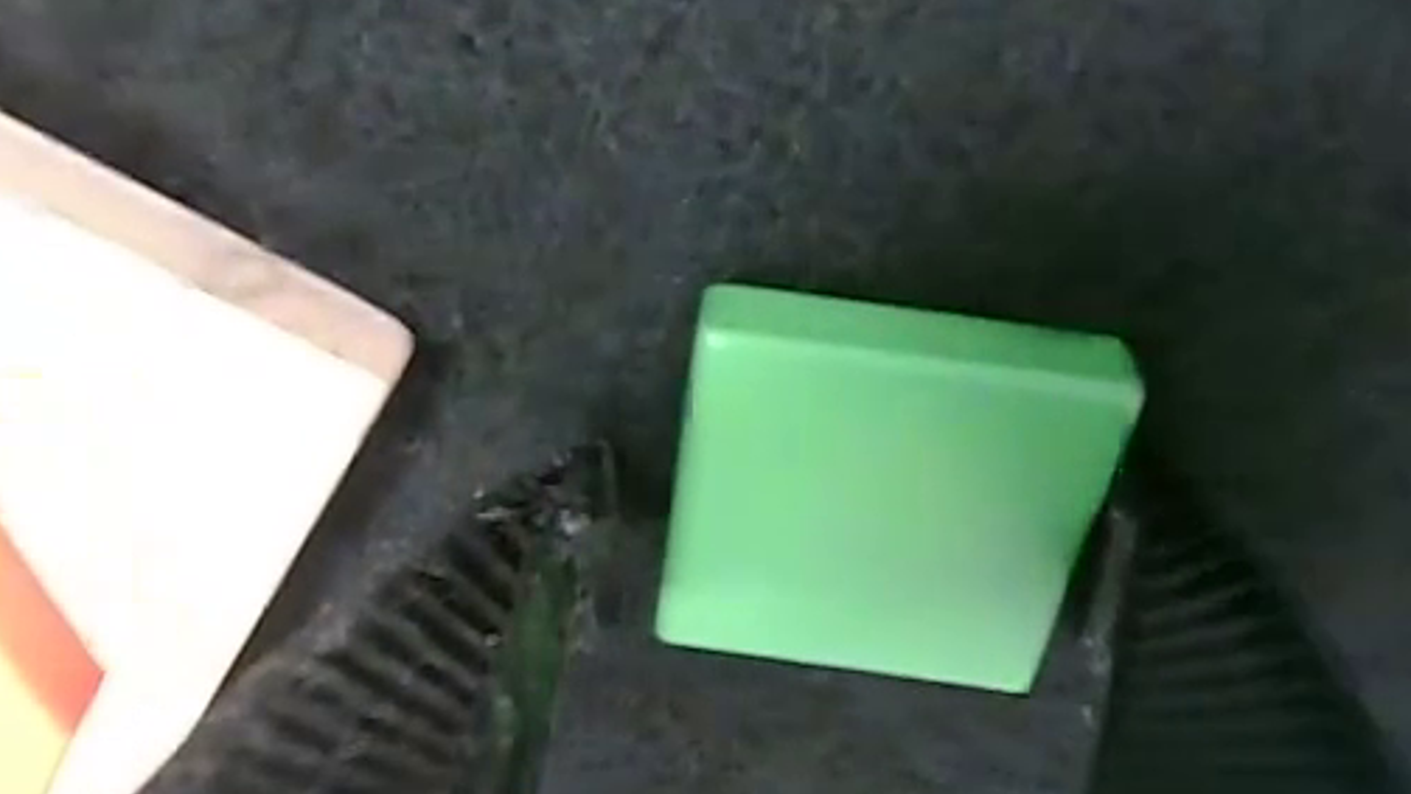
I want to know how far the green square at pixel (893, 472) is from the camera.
It's 10.5 cm away.
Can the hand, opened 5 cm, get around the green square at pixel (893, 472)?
yes
